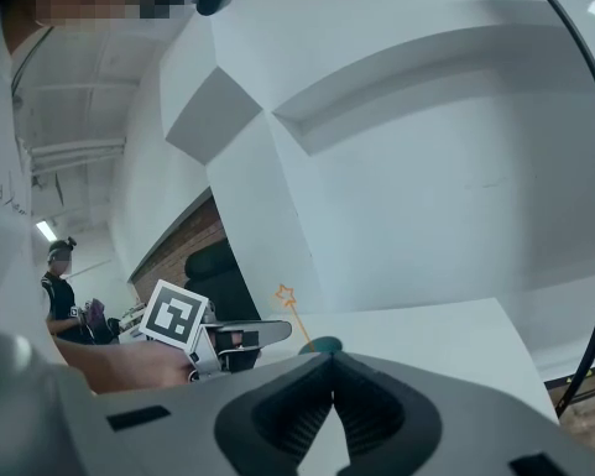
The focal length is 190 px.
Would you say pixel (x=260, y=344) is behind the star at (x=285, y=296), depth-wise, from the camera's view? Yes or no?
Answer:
No.
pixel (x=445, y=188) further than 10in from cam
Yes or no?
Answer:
Yes.
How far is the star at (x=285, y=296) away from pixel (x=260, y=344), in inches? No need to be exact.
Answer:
I get 19in.
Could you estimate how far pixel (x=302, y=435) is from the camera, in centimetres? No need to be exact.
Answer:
Depth: 6cm.
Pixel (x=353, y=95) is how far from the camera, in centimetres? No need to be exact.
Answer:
Around 56cm.
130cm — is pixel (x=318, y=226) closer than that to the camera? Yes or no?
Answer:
Yes.
